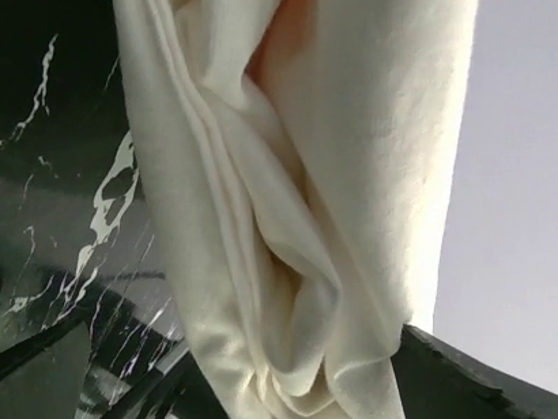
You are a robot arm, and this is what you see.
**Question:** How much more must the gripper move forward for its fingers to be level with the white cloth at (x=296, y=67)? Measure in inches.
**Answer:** 0.6 inches.

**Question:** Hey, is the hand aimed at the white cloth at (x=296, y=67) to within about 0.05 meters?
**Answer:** No.

